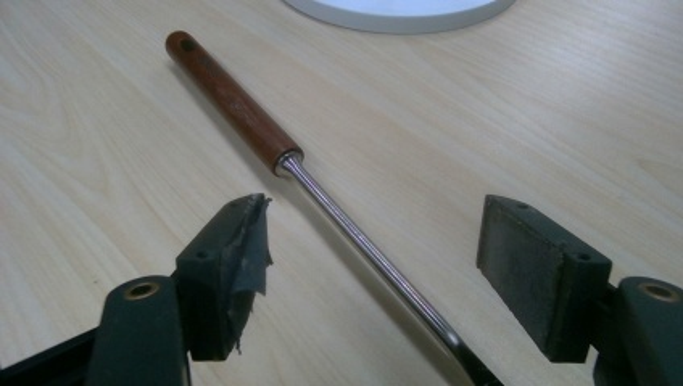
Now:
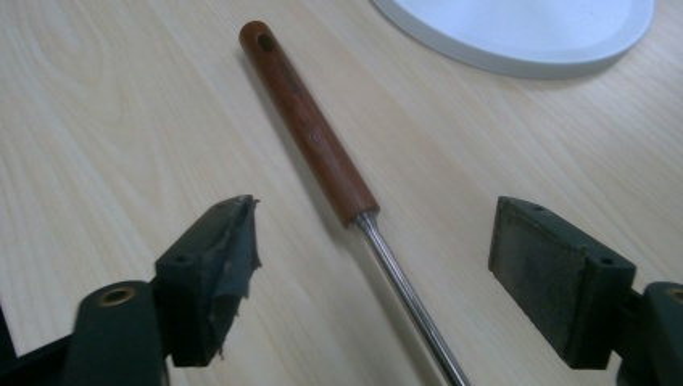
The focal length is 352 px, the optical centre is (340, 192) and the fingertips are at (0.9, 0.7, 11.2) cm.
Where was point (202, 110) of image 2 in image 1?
[141, 114]
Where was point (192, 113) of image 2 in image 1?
[133, 118]
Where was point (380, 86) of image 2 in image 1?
[300, 64]
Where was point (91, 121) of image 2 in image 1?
[41, 141]
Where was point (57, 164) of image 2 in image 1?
[13, 181]
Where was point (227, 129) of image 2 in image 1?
[166, 124]
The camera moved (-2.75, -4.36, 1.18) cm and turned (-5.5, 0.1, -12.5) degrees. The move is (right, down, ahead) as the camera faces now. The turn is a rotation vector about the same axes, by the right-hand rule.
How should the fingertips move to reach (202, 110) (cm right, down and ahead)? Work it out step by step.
Same point in image 1: (141, 114)
Lens distortion: small
Without the rotation = (141, 114) rotated by (5.5, -0.1, 12.5) degrees = (160, 35)
Parallax in y = 35 - 110 = -75 px
Pixels from centre = 35 - 192 = -157 px
Depth = (focal length · move down - pixels from centre · move ahead) / parallax = (352 · (-4.36) - (-157) · 1.18) / (-75) = (-1534.72 - (-185.26)) / (-75) = -1349.46 / (-75) = 18.0 cm
Right of the camera = (x - centre x) · depth / focal length = (202 - 340) · 18.0 / 352 = -7.1 cm
Down from the camera = (y - centre y) · depth / focal length = (110 - 192) · 18.0 / 352 = -4.2 cm
From the fingertips = (right, down, depth) - fingertips = (-7.1, -4.2, 18.0) - (0.9, 0.7, 11.2) = (-8.0, -4.9, 6.8) cm
Between the fingers? no
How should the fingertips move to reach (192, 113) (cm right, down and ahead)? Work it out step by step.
Same point in image 1: (133, 118)
Lens distortion: small
Without the rotation = (133, 118) rotated by (5.5, -0.1, 12.5) degrees = (151, 37)
Parallax in y = 37 - 113 = -76 px
Pixels from centre = 37 - 192 = -155 px
Depth = (focal length · move down - pixels from centre · move ahead) / parallax = (352 · (-4.36) - (-155) · 1.18) / (-76) = (-1534.72 - (-182.9)) / (-76) = -1351.82 / (-76) = 17.8 cm
Right of the camera ≈ -7.6 cm
Down from the camera ≈ -4.1 cm
From the fingertips = (right, down, depth) - fingertips = (-7.6, -4.1, 17.8) - (0.9, 0.7, 11.2) = (-8.5, -4.8, 6.6) cm
Between the fingers? no
